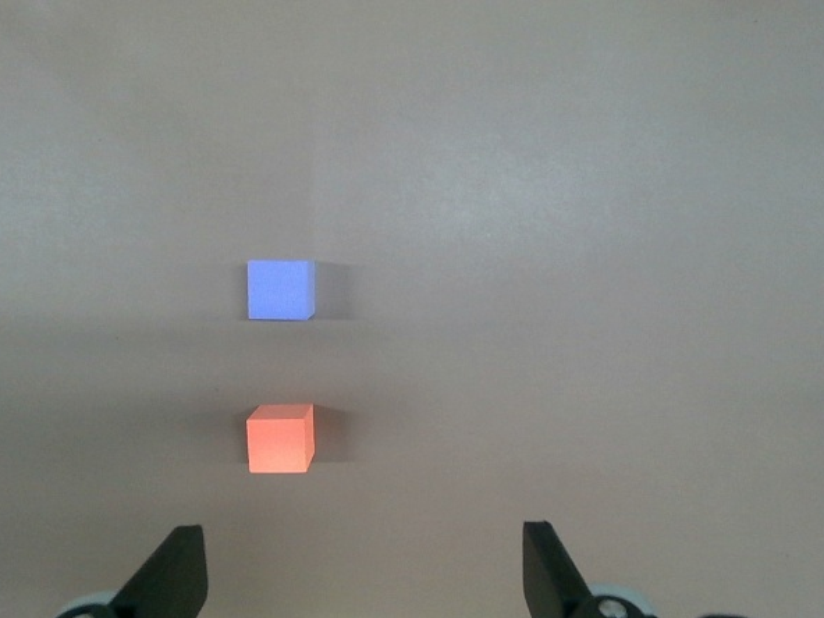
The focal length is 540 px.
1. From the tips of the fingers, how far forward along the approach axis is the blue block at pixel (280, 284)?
about 39.6 cm
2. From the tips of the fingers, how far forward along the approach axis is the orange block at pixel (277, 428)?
about 40.3 cm
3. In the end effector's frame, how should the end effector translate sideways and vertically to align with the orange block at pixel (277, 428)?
left: 11.6 cm / down: 8.5 cm
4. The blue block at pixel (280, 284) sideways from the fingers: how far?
left: 10.7 cm
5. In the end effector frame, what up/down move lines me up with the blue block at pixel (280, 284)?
up: 6.7 cm
